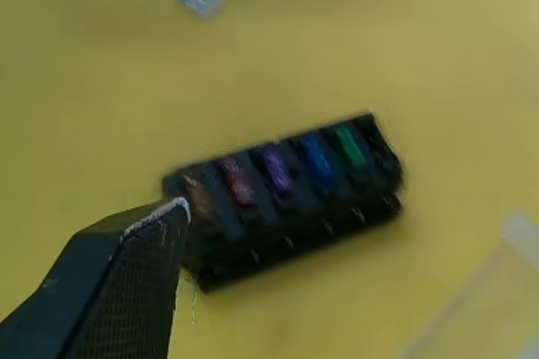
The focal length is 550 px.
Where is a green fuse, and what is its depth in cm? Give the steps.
Pixel: (354, 153)
Edges: (338, 127), (362, 169)
Size in pixels = sqrt((362 - 338)^2 + (169 - 127)^2) = 48 px
Real size: about 2.0 cm
Depth = focal length * real size / size in pixels = 550 * 2.0 / 48 = 22.9 cm
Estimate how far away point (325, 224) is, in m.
0.211
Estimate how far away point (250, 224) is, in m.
0.193
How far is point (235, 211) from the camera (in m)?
0.194
